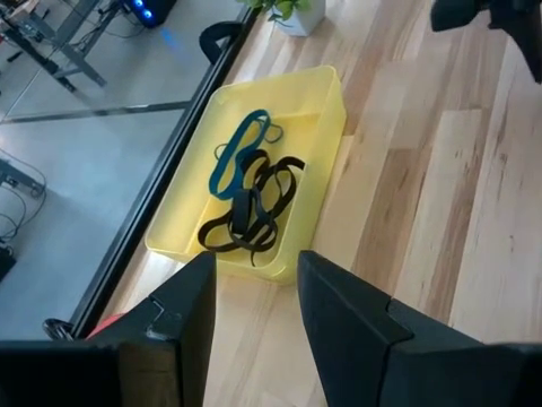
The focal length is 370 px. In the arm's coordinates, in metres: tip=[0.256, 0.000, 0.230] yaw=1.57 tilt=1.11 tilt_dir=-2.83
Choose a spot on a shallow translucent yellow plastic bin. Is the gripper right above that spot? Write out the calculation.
Shallow translucent yellow plastic bin: at (299, 96)
Spot straight below the gripper: (416, 403)
Gap right in the image ≈ -0.032 m
Gap up in the image ≈ 0.356 m
Image right, in the arm's axes = (cos(yaw), sin(yaw)) = (cos(1.57), sin(1.57)) = (0.001, 1.000)
Image up, in the arm's axes = (-sin(yaw), cos(yaw)) = (-1.000, 0.001)
Move = gap right × image right + gap up × image up = -0.032 × (0.001, 1.000) + 0.356 × (-1.000, 0.001) = (-0.356, -0.032) m
Goal = tip + move = (0.256, 0.000) + (-0.356, -0.032) = (-0.100, -0.032) m
Length of the move = √((-0.356)² + (-0.032)²) = 0.357 m
Lined up (within 0.02 m)? 0.357 ≥ 0.02, so no
